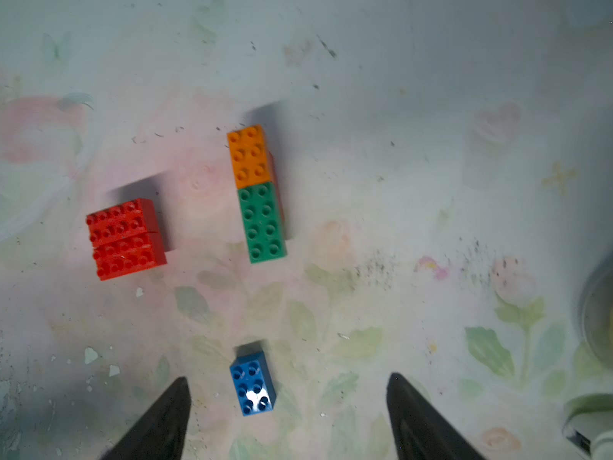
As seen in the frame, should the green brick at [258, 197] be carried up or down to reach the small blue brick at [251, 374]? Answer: down
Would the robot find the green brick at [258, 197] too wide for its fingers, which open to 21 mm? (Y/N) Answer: Y
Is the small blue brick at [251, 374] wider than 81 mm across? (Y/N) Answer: N
